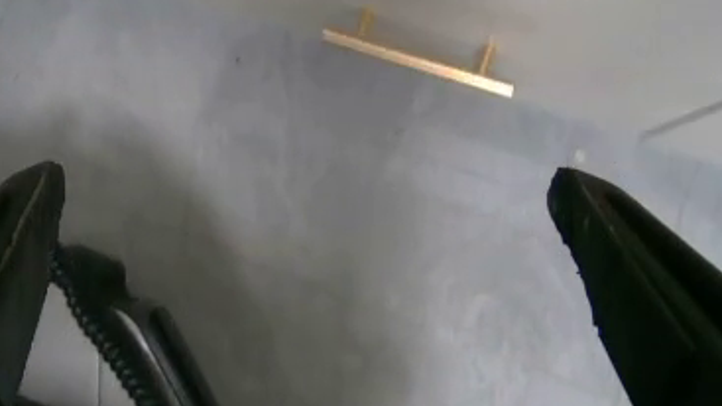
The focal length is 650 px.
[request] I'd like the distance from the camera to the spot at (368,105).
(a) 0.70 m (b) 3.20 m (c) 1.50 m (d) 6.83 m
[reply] a
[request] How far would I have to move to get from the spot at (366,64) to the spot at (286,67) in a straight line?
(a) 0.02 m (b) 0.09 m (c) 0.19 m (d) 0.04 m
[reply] b
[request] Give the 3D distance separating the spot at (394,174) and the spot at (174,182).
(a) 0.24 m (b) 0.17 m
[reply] a
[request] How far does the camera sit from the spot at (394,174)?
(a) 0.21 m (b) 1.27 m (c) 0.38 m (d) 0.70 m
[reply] d
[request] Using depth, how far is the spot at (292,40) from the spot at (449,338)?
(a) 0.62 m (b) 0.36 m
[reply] b
